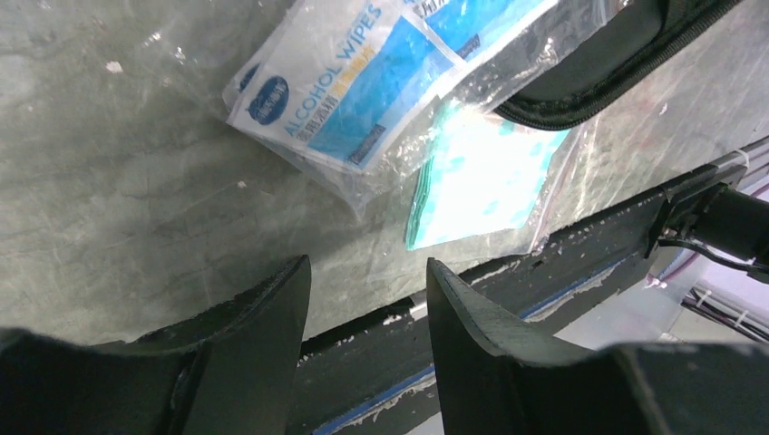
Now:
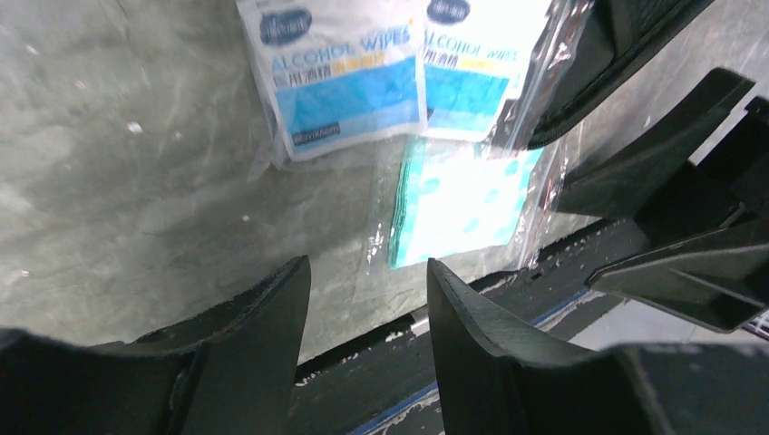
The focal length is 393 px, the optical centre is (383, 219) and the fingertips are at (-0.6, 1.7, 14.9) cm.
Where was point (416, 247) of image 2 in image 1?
[435, 228]
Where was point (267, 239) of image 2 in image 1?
[264, 209]
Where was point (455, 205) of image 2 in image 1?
[477, 185]
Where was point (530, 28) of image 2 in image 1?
out of view
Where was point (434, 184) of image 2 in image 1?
[460, 162]
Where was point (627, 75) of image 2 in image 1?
[670, 53]
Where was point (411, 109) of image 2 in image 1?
[436, 60]
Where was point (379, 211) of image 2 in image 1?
[402, 188]
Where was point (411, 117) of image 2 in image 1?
[440, 67]
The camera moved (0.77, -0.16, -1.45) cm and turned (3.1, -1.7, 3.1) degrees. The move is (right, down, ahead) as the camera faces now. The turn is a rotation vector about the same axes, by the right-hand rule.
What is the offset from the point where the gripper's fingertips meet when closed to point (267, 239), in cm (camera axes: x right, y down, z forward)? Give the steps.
Same point in image 1: (264, 209)
Lens distortion: small
Without the rotation = (264, 209) rotated by (-3.1, 1.7, -3.1) degrees = (277, 236)
Disparity in x = 277 − 267 = 10 px
Pixels from centre = 277 − 383 = -106 px
Depth = (focal length × move right − pixels from centre × move ahead) ÷ disparity = (393 × 0.77 − (-106) × (-1.45)) ÷ 10 = (302.61 − 153.7) ÷ 10 = 148.91 ÷ 10 = 14.9 cm
Right of the camera = (x − centre x) × depth ÷ focal length = (267 − 383) × 14.9 ÷ 393 = -4.4 cm
Down from the camera = (y − centre y) × depth ÷ focal length = (239 − 219) × 14.9 ÷ 393 = 0.8 cm
Offset = (right, down, depth) − fingertips = (-4.4, 0.8, 14.9) − (-0.6, 1.7, 14.9) = (-3.8, -0.9, 0.0) cm
Between the fingers? maybe
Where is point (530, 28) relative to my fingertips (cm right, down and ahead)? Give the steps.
Same point in image 1: out of view, so can't triangulate
Depth ≈ 13.3 cm
Right of the camera = (x − centre x) × depth ÷ focal length = (530 − 383) × 13.3 ÷ 393 = 5.0 cm
Down from the camera = (y − centre y) × depth ÷ focal length = (28 − 219) × 13.3 ÷ 393 = -6.5 cm
Offset = (right, down, depth) − fingertips = (5.0, -6.5, 13.3) − (-0.6, 1.7, 14.9) = (5.6, -8.2, -1.6) cm
Between the fingers? no
